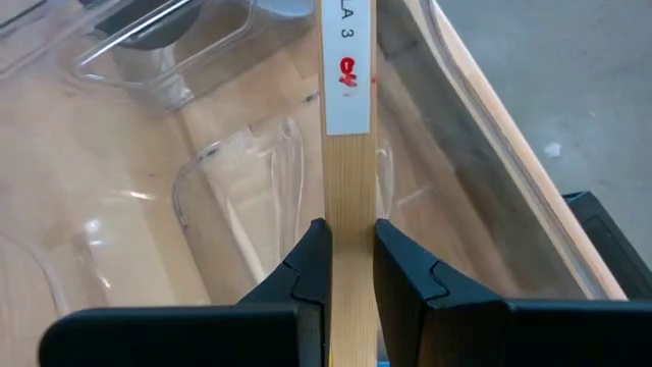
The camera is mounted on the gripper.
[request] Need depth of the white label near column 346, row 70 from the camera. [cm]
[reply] 8.7
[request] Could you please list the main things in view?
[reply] In view are a black gripper, a wooden-looking stick with a label, clear plastic containers, a larger bin around them, a grey floor and a dark object at the right edge.
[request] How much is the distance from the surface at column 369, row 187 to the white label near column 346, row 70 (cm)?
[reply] 3.6
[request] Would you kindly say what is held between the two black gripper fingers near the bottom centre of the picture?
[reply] It is a flat, light brown wooden-looking stick.
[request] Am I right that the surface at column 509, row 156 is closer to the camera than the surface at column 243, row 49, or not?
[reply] Yes
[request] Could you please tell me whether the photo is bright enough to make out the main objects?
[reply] Yes, the lighting is bright enough to make out the main objects, with some shiny reflections on the clear plastic.
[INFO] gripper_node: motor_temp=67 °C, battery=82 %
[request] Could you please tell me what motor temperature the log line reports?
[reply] The log line reports a motor temperature of 67 °C.
